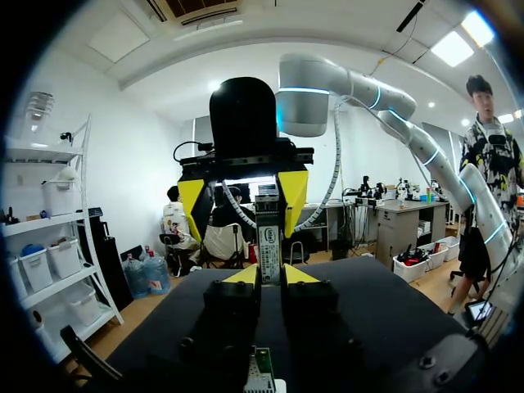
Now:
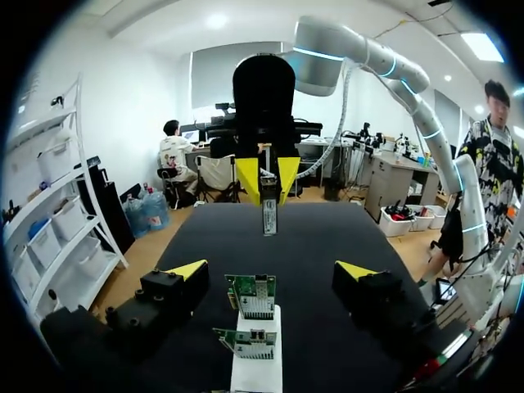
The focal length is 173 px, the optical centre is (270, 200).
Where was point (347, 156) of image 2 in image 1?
[351, 215]
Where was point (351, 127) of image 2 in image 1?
[351, 184]
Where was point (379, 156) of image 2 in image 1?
[383, 206]
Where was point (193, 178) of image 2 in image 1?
[196, 247]
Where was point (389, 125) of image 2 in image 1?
[387, 174]
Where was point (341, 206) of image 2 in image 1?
[351, 260]
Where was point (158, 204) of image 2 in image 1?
[159, 268]
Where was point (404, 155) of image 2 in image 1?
[406, 199]
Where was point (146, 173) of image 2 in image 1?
[149, 236]
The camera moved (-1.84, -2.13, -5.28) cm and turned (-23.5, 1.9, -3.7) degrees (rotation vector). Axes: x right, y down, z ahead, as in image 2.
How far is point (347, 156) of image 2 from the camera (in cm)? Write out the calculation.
Same point in image 1: (351, 215)
Lens distortion: too large to triangulate
Depth by eye ~ 252.9 cm
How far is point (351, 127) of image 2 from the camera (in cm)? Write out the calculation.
Same point in image 1: (351, 184)
Lens distortion: too large to triangulate
Depth by eye ~ 260.3 cm
